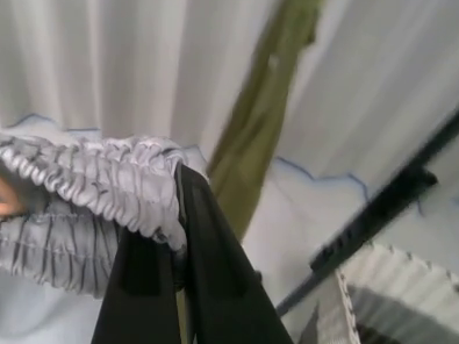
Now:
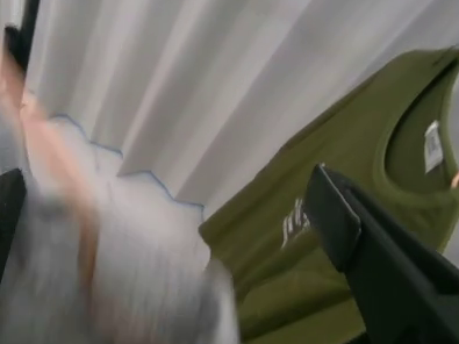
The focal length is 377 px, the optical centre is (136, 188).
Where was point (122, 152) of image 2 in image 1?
[98, 127]
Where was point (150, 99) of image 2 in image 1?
[98, 63]
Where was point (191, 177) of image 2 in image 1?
[172, 121]
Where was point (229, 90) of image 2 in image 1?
[168, 18]
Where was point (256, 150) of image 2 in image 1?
[222, 67]
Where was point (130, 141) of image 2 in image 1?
[100, 112]
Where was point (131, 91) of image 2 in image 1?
[78, 63]
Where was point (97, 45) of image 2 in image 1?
[25, 34]
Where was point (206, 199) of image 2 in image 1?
[197, 136]
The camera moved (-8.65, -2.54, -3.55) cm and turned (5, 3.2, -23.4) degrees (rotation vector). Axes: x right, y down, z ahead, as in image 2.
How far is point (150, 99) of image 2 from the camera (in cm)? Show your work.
Same point in image 1: (98, 63)
Lens distortion: small
With the camera's turn undone = (98, 63) rotated by (-5, -3.2, 23.4) degrees = (124, 89)
Parallax in x = 124 - 150 = -26 px
Pixels from centre = 124 - 136 = -12 px
Depth = (focal length * move right - pixels from centre * move ahead) / parallax = (377 * (-8.65) - (-12) * (-3.55)) / (-26) = (-3261.05 - 42.6) / (-26) = -3303.65 / (-26) = 127.1 cm
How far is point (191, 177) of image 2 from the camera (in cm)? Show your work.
Same point in image 1: (172, 121)
Lens distortion: small
With the camera's turn undone = (172, 121) rotated by (-5, -3.2, 23.4) degrees = (168, 169)
Parallax in x = 168 - 191 = -23 px
Pixels from centre = 168 - 136 = 32 px
Depth = (focal length * move right - pixels from centre * move ahead) / parallax = (377 * (-8.65) - 32 * (-3.55)) / (-23) = (-3261.05 - (-113.6)) / (-23) = -3147.45 / (-23) = 136.8 cm
